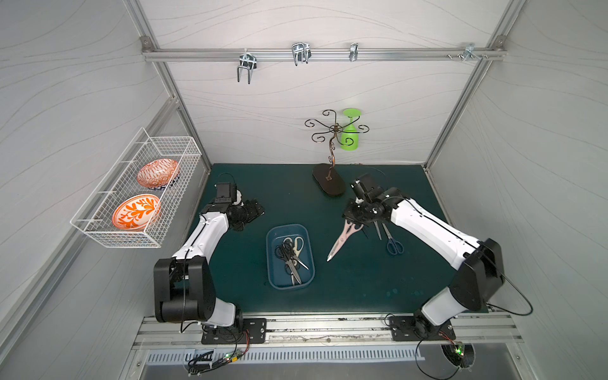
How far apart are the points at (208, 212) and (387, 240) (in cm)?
69.8
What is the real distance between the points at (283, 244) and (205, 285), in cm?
49.5
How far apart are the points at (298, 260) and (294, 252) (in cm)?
4.3
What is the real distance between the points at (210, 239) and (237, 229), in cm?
28.1
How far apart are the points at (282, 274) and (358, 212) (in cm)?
38.7
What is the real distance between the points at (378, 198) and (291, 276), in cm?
47.0
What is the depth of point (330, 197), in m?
1.150
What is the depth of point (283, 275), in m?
0.863
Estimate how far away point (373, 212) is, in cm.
59.7
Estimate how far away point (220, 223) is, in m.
0.592
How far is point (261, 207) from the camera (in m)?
0.827
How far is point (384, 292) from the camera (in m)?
0.836
